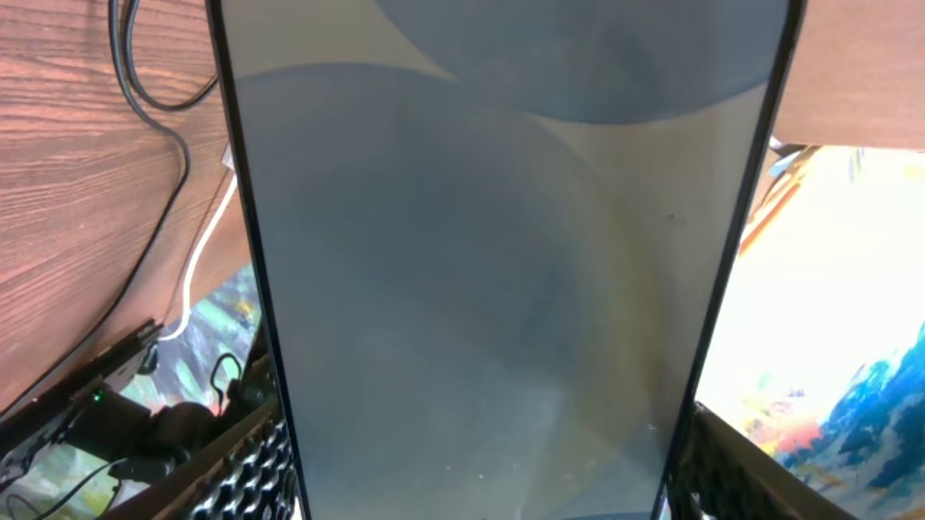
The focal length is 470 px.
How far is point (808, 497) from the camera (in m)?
0.06
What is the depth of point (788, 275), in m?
1.04
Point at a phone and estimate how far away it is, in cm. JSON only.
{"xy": [492, 275], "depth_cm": 7.2}
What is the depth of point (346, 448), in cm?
8.8
